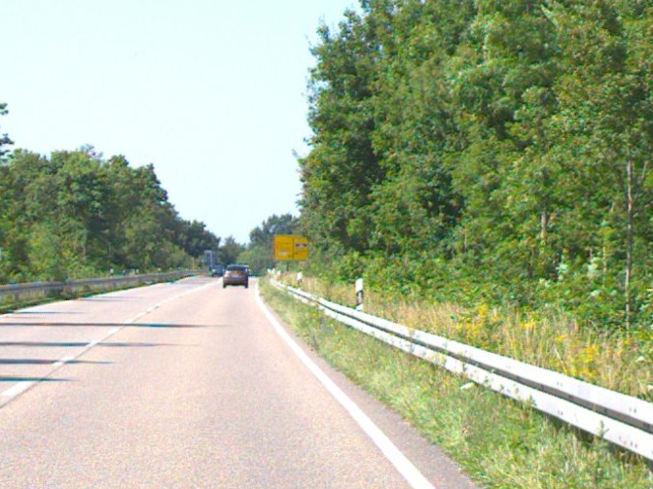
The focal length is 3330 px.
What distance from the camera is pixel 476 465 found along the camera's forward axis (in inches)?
986

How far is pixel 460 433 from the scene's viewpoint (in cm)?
2882

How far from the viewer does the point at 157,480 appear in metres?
22.8

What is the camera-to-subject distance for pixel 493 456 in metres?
24.5

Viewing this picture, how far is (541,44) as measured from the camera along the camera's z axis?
6798cm

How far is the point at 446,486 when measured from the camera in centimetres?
2261
